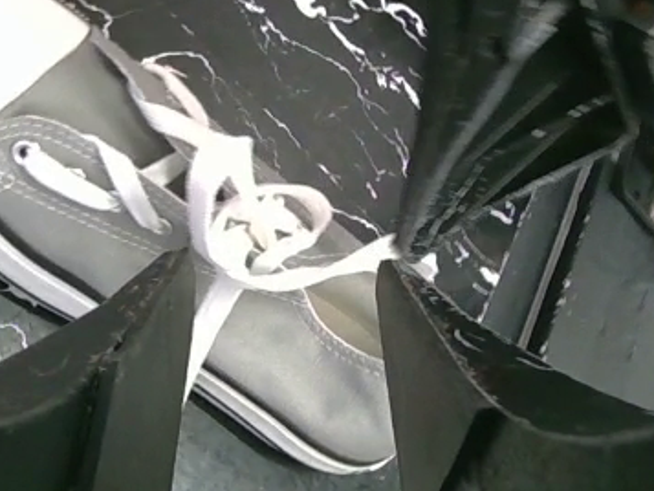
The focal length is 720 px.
Question: Tell which is farther away: pixel (180, 143) or pixel (381, 460).
Answer: pixel (381, 460)

Question: is pixel (490, 11) behind pixel (407, 54) depth-wise
Answer: nope

Question: Okay, how far behind pixel (50, 444) does pixel (440, 204) sit? In centimetres, please. Number only.
Answer: 15.2

Question: Tell me if pixel (151, 72) is nearer to the camera than 10 centimetres.
Answer: nope

Question: Work out how far pixel (151, 72) is from pixel (381, 460). In centimetres, please. Number only.
Answer: 16.9

Question: How far is pixel (50, 444) located from pixel (180, 143)? In centimetres, please. Number only.
Answer: 17.8

